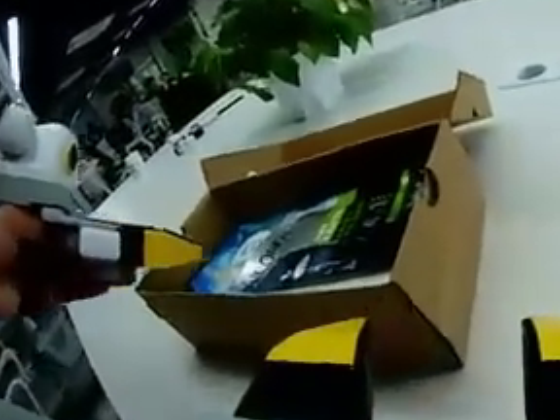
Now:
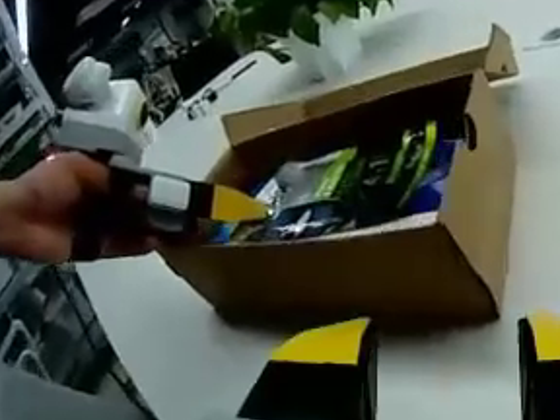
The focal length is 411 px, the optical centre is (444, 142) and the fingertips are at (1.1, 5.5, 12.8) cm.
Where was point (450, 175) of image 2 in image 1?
[406, 233]
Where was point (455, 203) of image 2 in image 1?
[411, 262]
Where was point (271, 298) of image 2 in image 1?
[246, 343]
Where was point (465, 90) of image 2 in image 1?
[431, 140]
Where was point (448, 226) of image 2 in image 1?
[402, 285]
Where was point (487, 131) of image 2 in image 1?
[450, 183]
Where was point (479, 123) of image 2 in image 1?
[441, 176]
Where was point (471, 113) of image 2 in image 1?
[432, 167]
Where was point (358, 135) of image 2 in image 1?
[344, 179]
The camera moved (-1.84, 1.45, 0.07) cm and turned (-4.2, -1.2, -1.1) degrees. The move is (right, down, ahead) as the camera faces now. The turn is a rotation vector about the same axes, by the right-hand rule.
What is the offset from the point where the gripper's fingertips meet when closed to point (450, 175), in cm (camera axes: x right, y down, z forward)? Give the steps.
In image 1: (406, 233)
Lens distortion: small
With the camera's turn undone = (406, 233) rotated by (4.2, 1.2, 1.1) degrees = (414, 201)
Parallax in x = 414 - 450 = -36 px
Pixels from centre = 414 - 444 = -30 px
Depth = (focal length * move right - pixels from centre * move ahead) / parallax = (411 * (-1.84) - (-30) * 0.07) / (-36) = (-756.24 - (-2.1)) / (-36) = -754.14 / (-36) = 20.9 cm
Right of the camera = (x - centre x) * depth / focal length = (450 - 444) * 20.9 / 411 = 0.3 cm
Down from the camera = (y - centre y) * depth / focal length = (175 - 142) * 20.9 / 411 = 1.7 cm
From the fingertips = (right, down, depth) - fingertips = (0.3, 1.7, 20.9) - (1.1, 5.5, 12.8) = (-0.8, -3.8, 8.1) cm
Between the fingers? no
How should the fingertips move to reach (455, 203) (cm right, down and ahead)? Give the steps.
In image 1: (411, 262)
Lens distortion: small
With the camera's turn undone = (411, 262) rotated by (4.2, 1.2, 1.1) degrees = (418, 229)
Parallax in x = 418 - 455 = -37 px
Pixels from centre = 418 - 444 = -26 px
Depth = (focal length * move right - pixels from centre * move ahead) / parallax = (411 * (-1.84) - (-26) * 0.07) / (-37) = (-756.24 - (-1.82)) / (-37) = -754.42 / (-37) = 20.4 cm
Right of the camera = (x - centre x) * depth / focal length = (455 - 444) * 20.4 / 411 = 0.5 cm
Down from the camera = (y - centre y) * depth / focal length = (203 - 142) * 20.4 / 411 = 3.0 cm
From the fingertips = (right, down, depth) - fingertips = (0.5, 3.0, 20.4) - (1.1, 5.5, 12.8) = (-0.6, -2.5, 7.6) cm
Between the fingers? no
